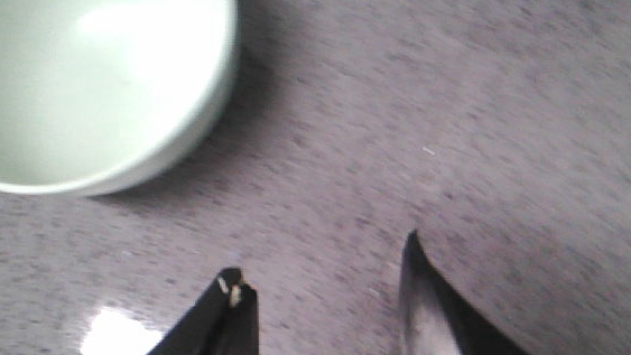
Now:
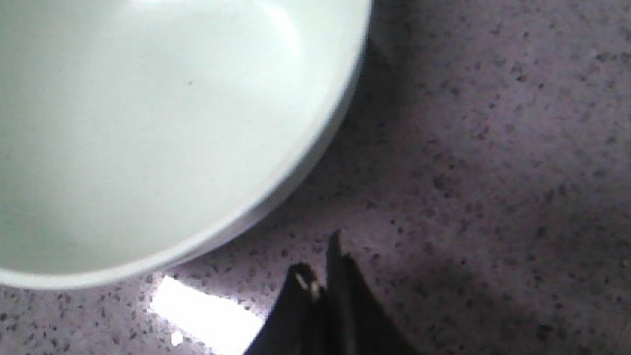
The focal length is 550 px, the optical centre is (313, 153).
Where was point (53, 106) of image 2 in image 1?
[23, 103]
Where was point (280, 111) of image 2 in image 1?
[188, 99]
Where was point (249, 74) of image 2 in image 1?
[165, 76]
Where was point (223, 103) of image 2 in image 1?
[148, 96]
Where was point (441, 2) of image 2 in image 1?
[292, 25]
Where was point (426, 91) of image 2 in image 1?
[285, 82]
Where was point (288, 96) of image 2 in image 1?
[193, 89]
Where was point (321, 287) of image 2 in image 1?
on the gripper
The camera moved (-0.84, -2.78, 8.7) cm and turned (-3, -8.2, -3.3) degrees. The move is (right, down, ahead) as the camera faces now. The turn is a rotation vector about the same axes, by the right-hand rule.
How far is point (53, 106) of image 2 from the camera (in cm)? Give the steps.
In image 1: (23, 103)
Lens distortion: small
Without the rotation = (23, 103) rotated by (3, 8.2, 3.3) degrees = (119, 64)
Shift in x = 119 − 53 = 66 px
Pixels from centre = 119 − 313 = -194 px
Depth = (focal length × move right − pixels from centre × move ahead) / shift = (550 × (-0.84) − (-194) × 8.7) / 66 = (-462 − (-1687.8)) / 66 = 1225.8 / 66 = 18.6 cm
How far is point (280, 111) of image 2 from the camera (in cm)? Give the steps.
In image 1: (188, 99)
Lens distortion: small
Without the rotation = (188, 99) rotated by (3, 8.2, 3.3) degrees = (272, 66)
Shift in y = 66 − 111 = -45 px
Pixels from centre = 66 − 153 = -87 px
Depth = (focal length × move down − pixels from centre × move ahead) / shift = (550 × (-2.78) − (-87) × 8.7) / (-45) = (-1529 − (-756.9)) / (-45) = -772.1 / (-45) = 17.2 cm
